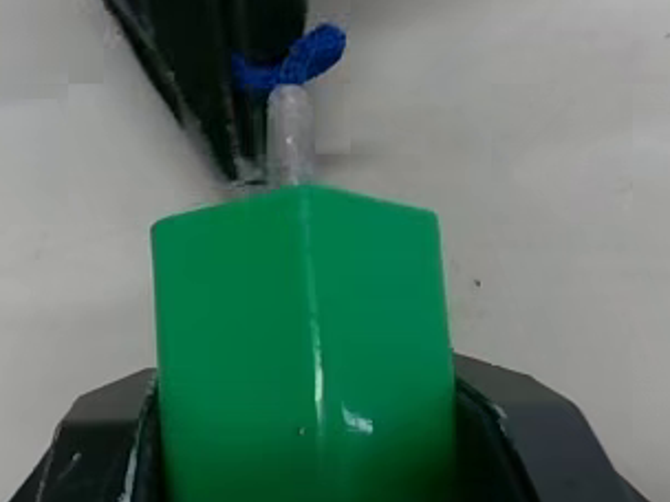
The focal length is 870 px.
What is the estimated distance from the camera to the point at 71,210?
105 mm

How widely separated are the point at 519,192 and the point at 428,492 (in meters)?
0.047

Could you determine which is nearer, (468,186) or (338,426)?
(338,426)

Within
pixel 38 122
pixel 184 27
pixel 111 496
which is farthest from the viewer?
pixel 38 122

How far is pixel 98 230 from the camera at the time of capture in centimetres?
10.4

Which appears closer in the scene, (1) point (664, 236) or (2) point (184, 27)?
(2) point (184, 27)

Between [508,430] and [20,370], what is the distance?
0.055 metres

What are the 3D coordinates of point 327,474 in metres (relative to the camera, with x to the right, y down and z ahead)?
(-0.001, 0.019, 0.072)

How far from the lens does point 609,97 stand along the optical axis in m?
0.119

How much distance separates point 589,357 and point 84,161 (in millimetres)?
65

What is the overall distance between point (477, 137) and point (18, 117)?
0.194ft

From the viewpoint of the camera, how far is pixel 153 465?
7.5cm

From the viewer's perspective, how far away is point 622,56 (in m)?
0.122

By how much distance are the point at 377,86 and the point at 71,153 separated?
0.134 feet

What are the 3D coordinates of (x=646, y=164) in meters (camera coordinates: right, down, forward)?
(0.039, -0.011, 0.116)

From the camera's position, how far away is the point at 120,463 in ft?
0.228

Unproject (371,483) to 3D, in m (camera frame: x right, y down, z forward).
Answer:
(0.003, 0.020, 0.073)

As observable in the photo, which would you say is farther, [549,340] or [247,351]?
[549,340]

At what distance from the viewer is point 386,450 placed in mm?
75

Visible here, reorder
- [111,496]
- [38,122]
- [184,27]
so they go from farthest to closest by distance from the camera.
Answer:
1. [38,122]
2. [184,27]
3. [111,496]

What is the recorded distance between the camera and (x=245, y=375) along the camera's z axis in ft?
0.252

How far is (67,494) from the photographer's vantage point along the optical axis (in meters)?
0.066
